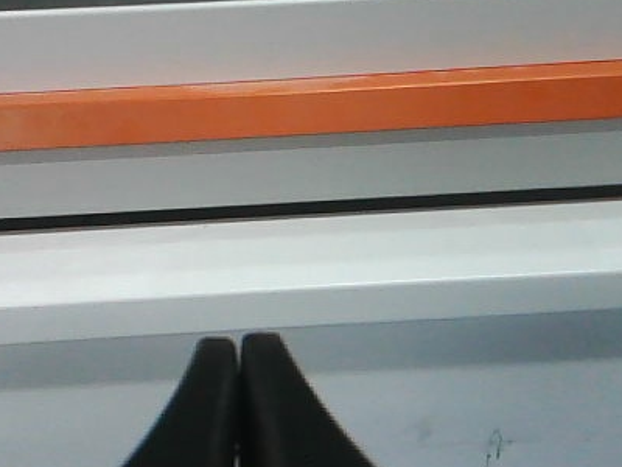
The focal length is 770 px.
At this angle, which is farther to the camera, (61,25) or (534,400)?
(534,400)

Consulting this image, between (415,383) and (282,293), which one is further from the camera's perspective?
(415,383)

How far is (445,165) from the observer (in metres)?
0.375

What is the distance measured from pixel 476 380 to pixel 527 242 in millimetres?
70

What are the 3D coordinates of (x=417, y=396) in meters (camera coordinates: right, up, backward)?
(0.050, -0.077, -0.373)

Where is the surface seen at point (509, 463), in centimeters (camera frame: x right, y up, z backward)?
(9.7, -11.3, -39.3)

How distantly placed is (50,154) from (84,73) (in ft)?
0.136

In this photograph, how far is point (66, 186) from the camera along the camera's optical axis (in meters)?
0.354

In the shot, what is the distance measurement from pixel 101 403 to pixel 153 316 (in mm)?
57

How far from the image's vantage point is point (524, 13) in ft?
1.157

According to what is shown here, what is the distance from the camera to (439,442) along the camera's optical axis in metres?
0.384

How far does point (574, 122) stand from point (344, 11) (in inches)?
4.75

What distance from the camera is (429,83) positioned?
1.128ft

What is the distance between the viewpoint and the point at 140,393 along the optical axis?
0.351 meters

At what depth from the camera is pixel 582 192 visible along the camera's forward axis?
0.399 meters

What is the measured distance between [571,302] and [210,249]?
0.162 metres

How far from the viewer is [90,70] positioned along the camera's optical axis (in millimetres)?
337

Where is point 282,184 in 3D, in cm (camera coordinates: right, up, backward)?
(-1.4, 2.4, -36.9)

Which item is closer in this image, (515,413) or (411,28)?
(411,28)

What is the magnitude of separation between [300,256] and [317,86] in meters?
0.077

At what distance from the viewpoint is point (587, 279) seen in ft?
1.142
